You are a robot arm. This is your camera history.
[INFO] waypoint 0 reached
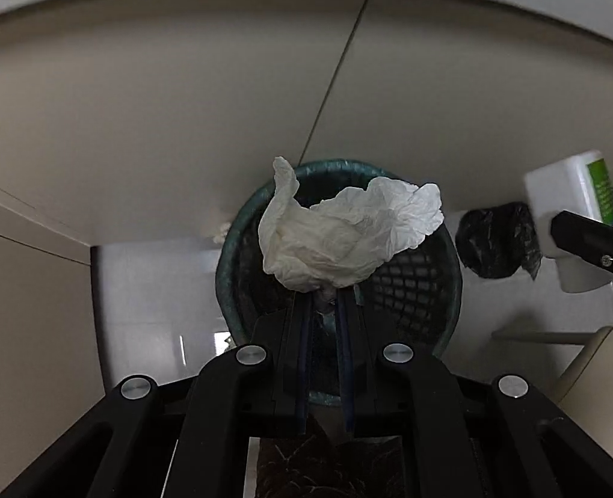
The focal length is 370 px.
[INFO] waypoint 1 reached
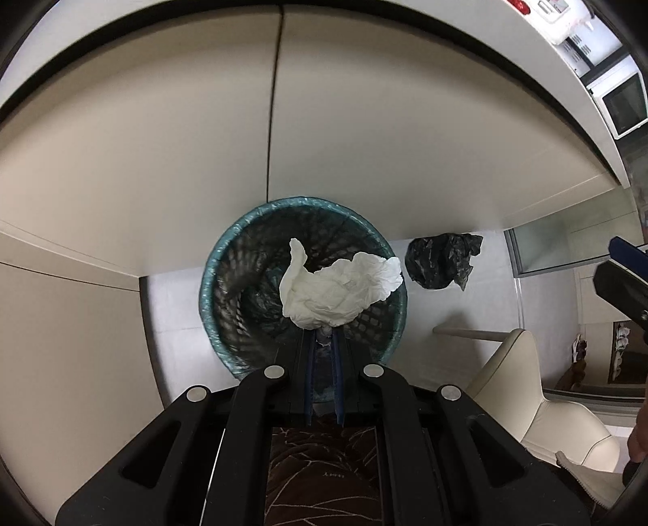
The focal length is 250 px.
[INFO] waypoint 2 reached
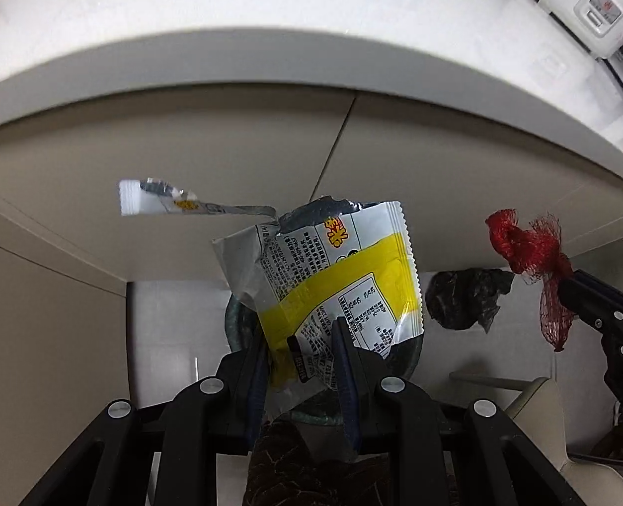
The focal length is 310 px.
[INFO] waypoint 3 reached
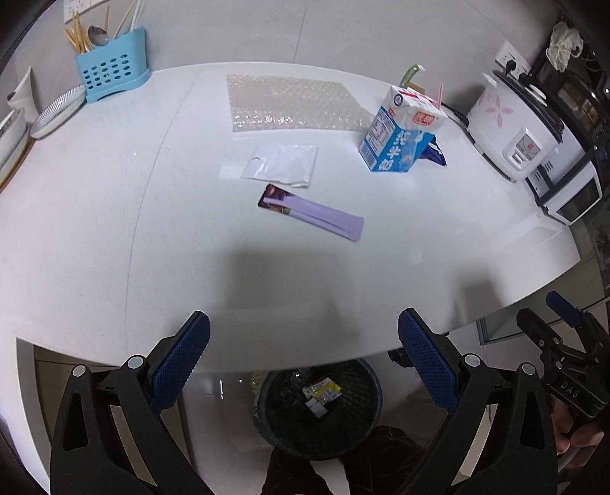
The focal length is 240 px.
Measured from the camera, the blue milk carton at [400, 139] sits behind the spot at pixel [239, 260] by 3 cm.
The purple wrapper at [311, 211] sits 22 cm from the camera.
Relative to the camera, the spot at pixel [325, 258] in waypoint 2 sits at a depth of 13 cm.
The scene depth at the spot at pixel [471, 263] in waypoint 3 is 25 cm.
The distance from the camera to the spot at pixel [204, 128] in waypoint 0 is 30 cm.
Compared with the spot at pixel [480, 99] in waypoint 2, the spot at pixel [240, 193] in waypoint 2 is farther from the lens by 16 cm.
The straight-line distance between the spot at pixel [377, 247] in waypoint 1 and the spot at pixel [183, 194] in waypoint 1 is 27 cm.
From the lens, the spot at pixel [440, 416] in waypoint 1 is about 6 cm away.
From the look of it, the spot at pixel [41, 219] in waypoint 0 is 49 cm from the camera.
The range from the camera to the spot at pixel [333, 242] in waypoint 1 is 42 cm.
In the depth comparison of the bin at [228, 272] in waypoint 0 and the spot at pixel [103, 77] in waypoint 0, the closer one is the spot at pixel [103, 77] in waypoint 0.
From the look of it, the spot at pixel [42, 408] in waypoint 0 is 44 cm from the camera.
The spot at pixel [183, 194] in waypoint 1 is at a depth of 25 cm.
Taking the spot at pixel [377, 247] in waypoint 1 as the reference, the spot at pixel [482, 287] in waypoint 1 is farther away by 64 cm.
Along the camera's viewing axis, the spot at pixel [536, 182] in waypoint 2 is 31 cm out.
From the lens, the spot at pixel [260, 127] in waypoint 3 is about 27 cm away.
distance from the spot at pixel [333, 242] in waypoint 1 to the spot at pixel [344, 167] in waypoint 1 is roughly 17 cm
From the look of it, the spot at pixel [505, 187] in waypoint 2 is 33 cm from the camera.
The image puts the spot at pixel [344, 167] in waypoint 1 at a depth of 28 cm.
